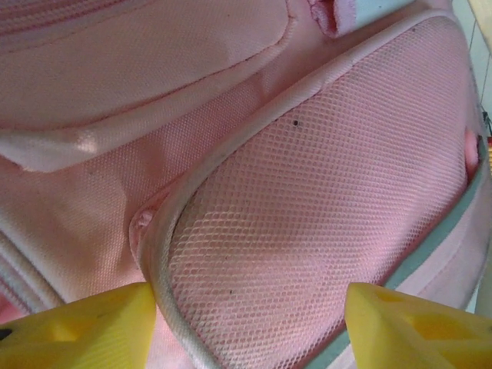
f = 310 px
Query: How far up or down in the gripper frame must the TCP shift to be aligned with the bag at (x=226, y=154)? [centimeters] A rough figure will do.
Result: Target offset 4 cm up.
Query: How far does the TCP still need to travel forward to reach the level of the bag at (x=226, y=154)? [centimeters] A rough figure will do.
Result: 2 cm or so.
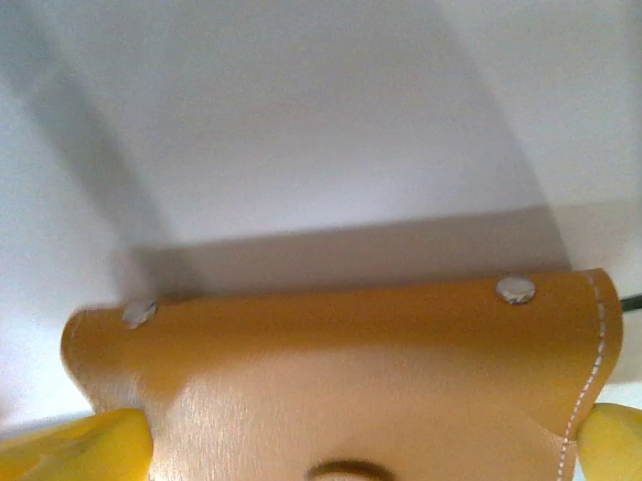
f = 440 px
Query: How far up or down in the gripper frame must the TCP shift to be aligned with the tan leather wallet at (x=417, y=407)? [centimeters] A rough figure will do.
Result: Target offset 1 cm up.
